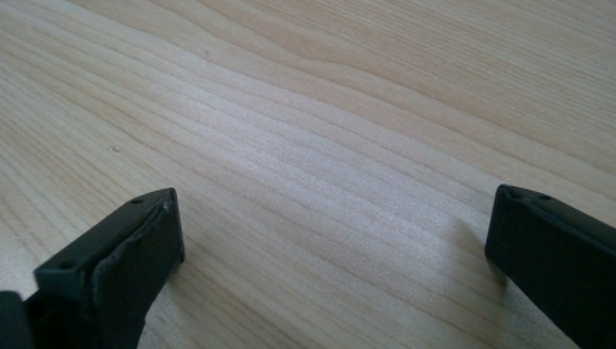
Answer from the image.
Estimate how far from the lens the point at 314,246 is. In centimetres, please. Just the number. 10.1
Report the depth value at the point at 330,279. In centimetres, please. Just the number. 9.7
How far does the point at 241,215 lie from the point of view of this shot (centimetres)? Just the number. 10.6
